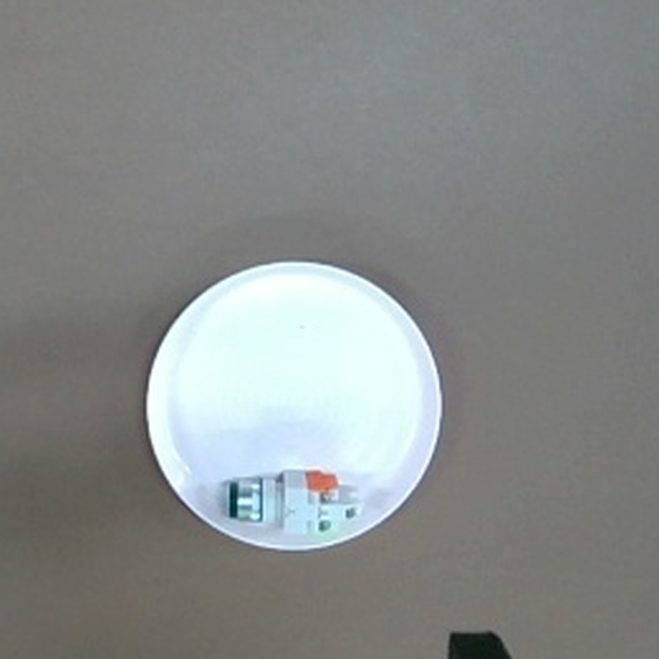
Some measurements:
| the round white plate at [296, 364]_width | 7.3 in |
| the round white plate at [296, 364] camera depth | 24.6 in |
